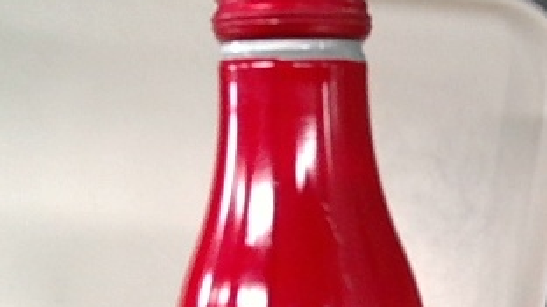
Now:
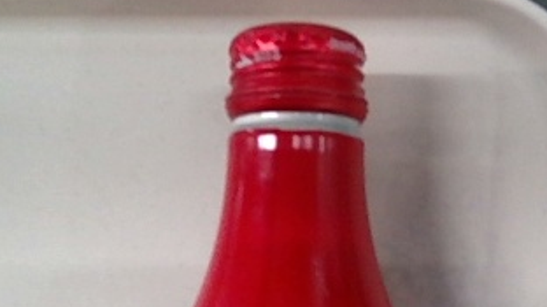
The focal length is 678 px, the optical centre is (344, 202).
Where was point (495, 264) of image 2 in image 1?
[494, 171]
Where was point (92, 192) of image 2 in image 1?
hidden
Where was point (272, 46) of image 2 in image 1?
moved
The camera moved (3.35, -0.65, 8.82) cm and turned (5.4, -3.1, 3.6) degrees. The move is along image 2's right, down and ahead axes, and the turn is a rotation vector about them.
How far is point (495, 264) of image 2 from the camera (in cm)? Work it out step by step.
In image 1: (494, 171)
Lens distortion: small
With the camera's turn undone = (494, 171) rotated by (-5.4, 3.1, -3.6) degrees = (533, 224)
Disparity in y = 224 - 264 = -40 px
Pixels from centre = 224 - 202 = 22 px
Depth = (focal length × move down - pixels from centre × move ahead) / disparity = (678 × (-0.65) - 22 × 8.82) / (-40) = (-440.7 - 194.04) / (-40) = -634.74 / (-40) = 15.9 cm
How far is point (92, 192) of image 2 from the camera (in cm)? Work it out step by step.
In image 1: hidden, so can't triangulate
Depth ≈ 18.2 cm
